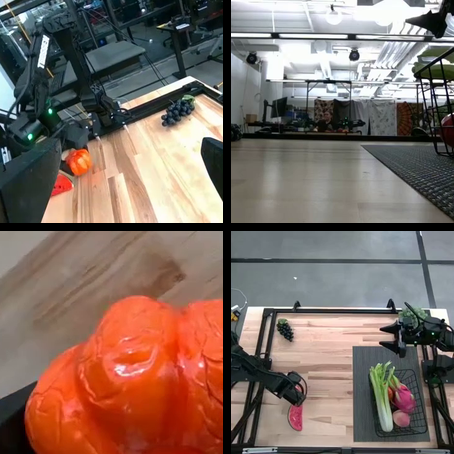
The image puts the glossy orange lobed fruit located at <170, 396> at a depth of 6.2 cm.
The camera is separated from the spot at <118, 433> by 6.4 cm.
Measured in 3D, the distance from the glossy orange lobed fruit located at <170, 396> to the spot at <157, 274> is 7.3 cm.
The spot at <187, 394> has a depth from the camera of 6.2 cm.
In this image, the depth of the spot at <102, 299> is roughly 12.9 cm.
